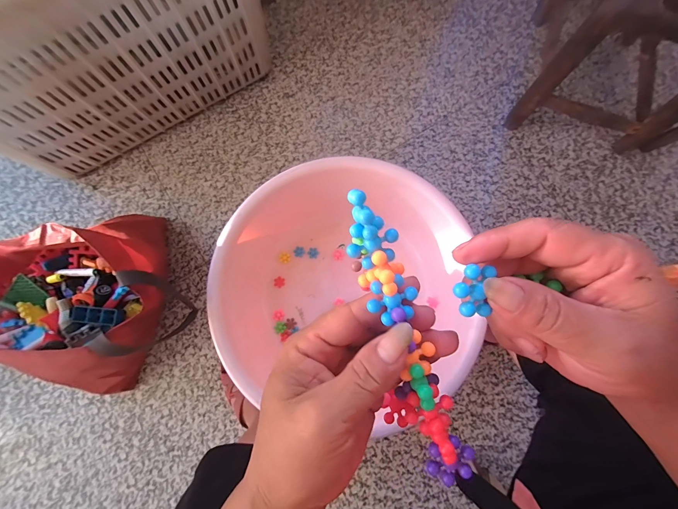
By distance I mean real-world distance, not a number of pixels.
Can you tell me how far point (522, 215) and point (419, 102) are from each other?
15.32 inches

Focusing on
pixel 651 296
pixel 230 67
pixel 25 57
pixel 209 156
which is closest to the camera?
pixel 651 296

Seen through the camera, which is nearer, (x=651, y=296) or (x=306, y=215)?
(x=651, y=296)

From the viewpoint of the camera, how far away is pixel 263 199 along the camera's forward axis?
1.836 feet

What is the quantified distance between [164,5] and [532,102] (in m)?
0.756

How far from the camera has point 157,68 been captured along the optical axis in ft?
1.930

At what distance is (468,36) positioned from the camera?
0.816m

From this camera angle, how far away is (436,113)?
76.9 cm

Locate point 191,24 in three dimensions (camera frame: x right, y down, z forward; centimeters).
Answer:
(-27.9, -43.6, 55.7)

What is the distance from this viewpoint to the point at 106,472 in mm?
627

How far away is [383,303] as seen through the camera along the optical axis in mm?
156

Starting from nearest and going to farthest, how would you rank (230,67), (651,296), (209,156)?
(651,296) < (230,67) < (209,156)

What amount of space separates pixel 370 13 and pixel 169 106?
61.1cm

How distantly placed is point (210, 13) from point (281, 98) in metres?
0.246

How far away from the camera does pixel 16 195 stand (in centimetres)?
74.9

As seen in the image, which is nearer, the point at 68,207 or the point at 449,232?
the point at 449,232

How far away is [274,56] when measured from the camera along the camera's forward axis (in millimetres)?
810

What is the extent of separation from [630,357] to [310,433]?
13.6 cm

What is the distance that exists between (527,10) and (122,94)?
106.3cm

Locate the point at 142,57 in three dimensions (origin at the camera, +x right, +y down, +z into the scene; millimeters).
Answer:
(-372, -373, 557)

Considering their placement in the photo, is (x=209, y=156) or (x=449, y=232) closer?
(x=449, y=232)

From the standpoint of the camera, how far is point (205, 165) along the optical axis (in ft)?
2.475

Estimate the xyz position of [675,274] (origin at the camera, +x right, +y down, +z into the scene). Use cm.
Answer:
(58.9, 3.5, 51.3)
